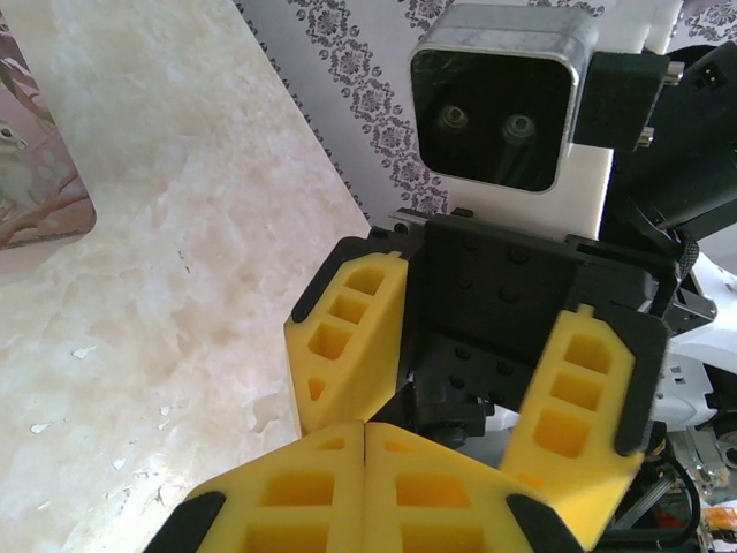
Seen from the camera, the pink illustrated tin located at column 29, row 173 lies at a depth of 23.0 cm.
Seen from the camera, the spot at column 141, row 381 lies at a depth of 32.9 cm.
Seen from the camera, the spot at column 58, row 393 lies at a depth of 28.5 cm.
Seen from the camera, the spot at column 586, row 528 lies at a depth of 10.1 cm.
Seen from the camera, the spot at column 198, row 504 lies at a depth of 6.1 cm.
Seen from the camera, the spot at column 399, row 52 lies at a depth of 61.6 cm.
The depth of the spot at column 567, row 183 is 13.8 cm.
